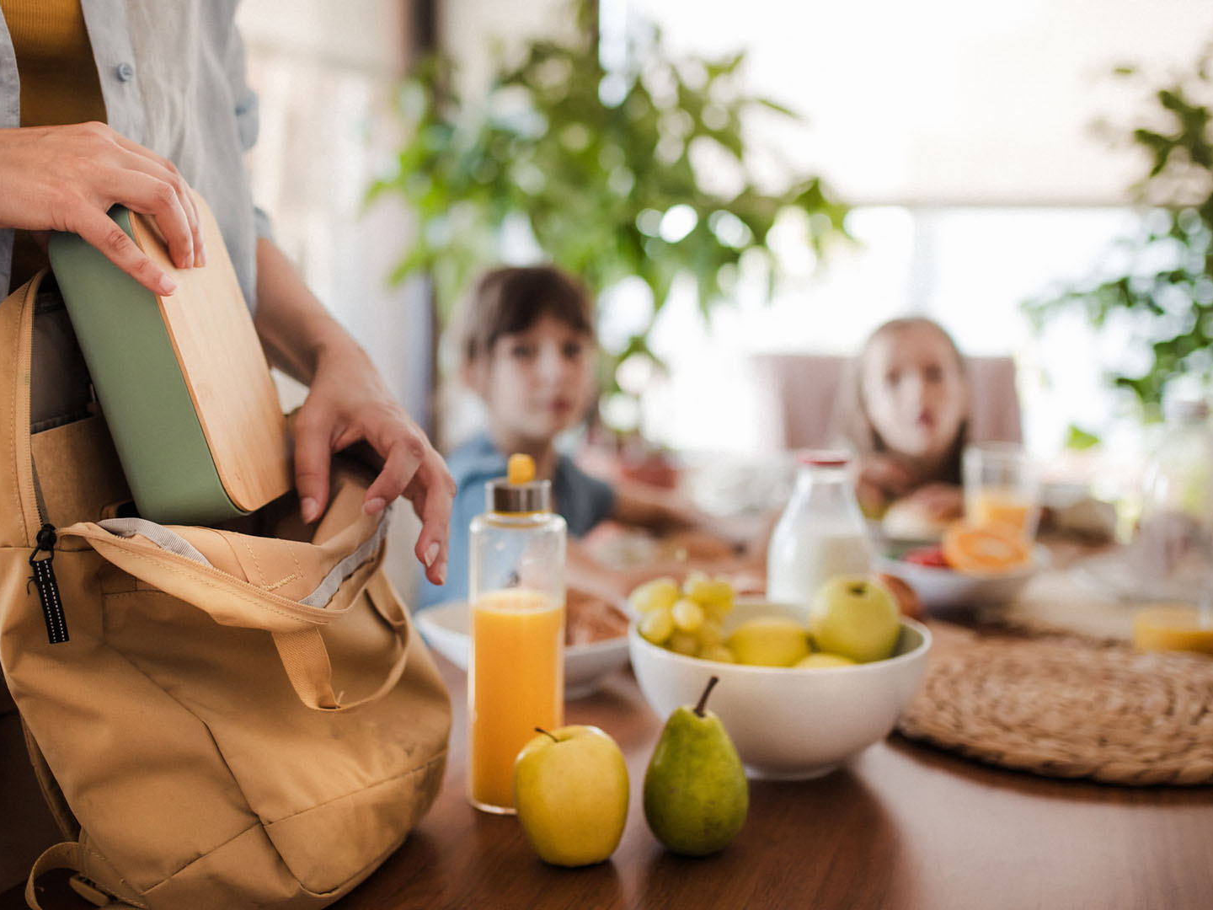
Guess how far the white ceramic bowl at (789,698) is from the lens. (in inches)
Around 35.9 inches
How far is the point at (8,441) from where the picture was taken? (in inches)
Around 28.6 inches
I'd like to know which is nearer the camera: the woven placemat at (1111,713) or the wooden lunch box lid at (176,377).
The wooden lunch box lid
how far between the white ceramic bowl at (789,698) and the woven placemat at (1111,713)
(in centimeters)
Around 34.2 centimeters
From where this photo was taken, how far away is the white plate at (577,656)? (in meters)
Around 1.084 meters
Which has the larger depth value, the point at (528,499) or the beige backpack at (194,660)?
The point at (528,499)
